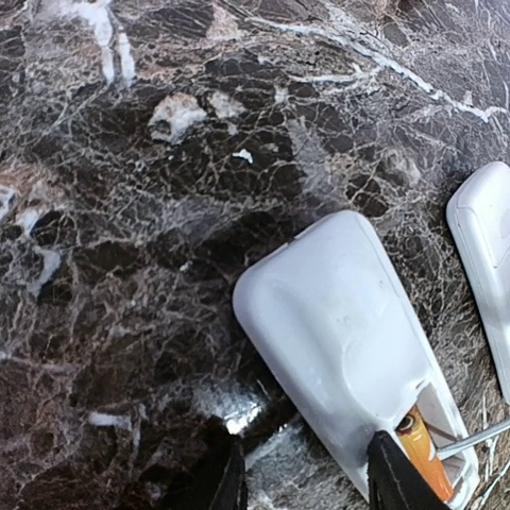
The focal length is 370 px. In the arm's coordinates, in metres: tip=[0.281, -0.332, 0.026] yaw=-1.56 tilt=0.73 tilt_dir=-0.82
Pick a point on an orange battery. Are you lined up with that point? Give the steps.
Orange battery: pixel (412, 435)
Where the gripper would land if lowered straight down: (281, 432)
Gap right in the image ≈ 0.029 m
Gap up in the image ≈ 0.000 m
Image right, in the arm's axes = (cos(yaw), sin(yaw)) = (cos(-1.56), sin(-1.56)) = (0.011, -1.000)
Image up, in the arm's axes = (-sin(yaw), cos(yaw)) = (1.000, 0.011)
Move = gap right × image right + gap up × image up = 0.029 × (0.011, -1.000) + 0.000 × (1.000, 0.011) = (0.000, -0.029) m
Target = tip + move = (0.281, -0.332) + (0.000, -0.029) = (0.281, -0.361) m
Distance to move = √(0.000² + (-0.029)²) = 0.029 m
Lined up (within 0.02 m)? 0.029 ≥ 0.02, so no
